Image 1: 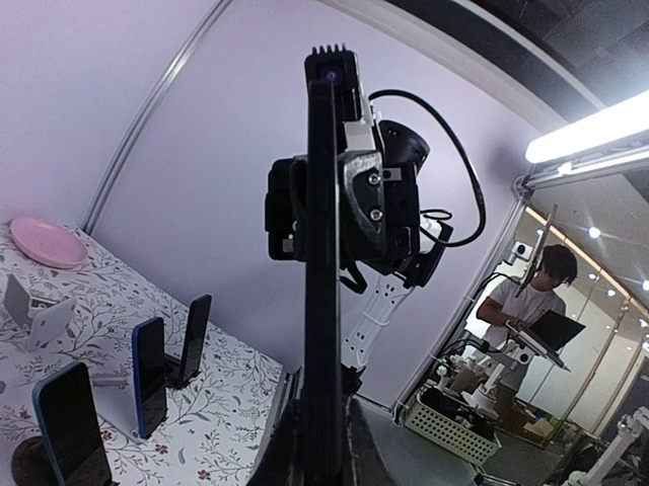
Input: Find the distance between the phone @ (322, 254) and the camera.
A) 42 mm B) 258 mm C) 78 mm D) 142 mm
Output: C) 78 mm
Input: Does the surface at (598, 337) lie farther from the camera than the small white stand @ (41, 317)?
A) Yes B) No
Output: A) Yes
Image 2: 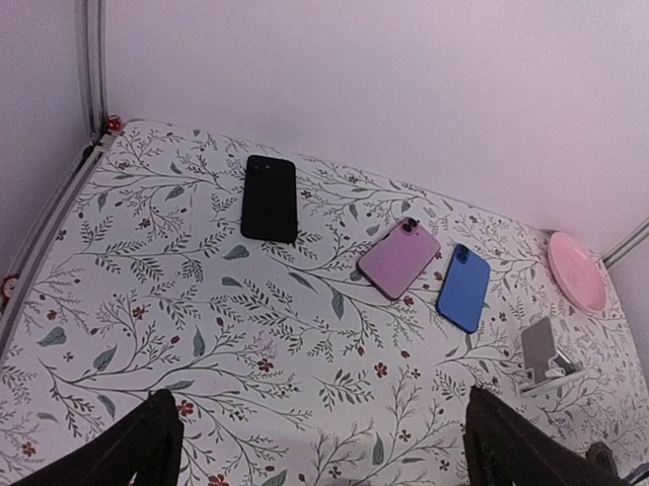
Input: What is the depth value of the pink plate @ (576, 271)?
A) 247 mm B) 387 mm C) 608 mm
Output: C) 608 mm
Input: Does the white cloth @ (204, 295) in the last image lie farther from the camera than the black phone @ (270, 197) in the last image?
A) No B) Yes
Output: A) No
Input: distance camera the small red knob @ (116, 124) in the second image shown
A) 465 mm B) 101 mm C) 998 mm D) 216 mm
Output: A) 465 mm
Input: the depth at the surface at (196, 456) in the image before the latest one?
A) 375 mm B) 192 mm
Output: A) 375 mm
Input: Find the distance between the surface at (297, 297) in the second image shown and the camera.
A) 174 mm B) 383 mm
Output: B) 383 mm
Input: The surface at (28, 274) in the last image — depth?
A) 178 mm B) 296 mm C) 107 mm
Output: B) 296 mm
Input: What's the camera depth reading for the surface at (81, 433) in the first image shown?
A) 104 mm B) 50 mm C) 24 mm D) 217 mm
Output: D) 217 mm
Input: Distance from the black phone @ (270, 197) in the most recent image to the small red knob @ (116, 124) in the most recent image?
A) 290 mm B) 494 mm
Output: A) 290 mm
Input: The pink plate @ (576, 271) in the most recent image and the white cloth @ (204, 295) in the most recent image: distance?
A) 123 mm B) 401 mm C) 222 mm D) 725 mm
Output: D) 725 mm
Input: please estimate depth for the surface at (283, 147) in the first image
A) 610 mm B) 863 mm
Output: B) 863 mm
